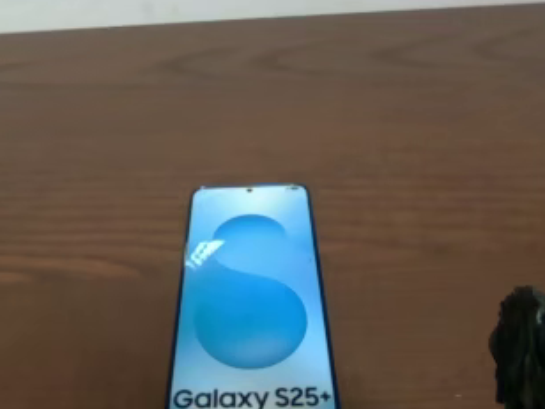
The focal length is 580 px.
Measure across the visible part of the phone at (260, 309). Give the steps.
Actual span ≈ 7.3 cm
Edge pixels: (177, 309), (324, 309)
Span in the image = 324 - 177 = 147 px
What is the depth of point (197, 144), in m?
0.421
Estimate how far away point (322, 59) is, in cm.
52.7
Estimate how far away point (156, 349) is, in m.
0.278
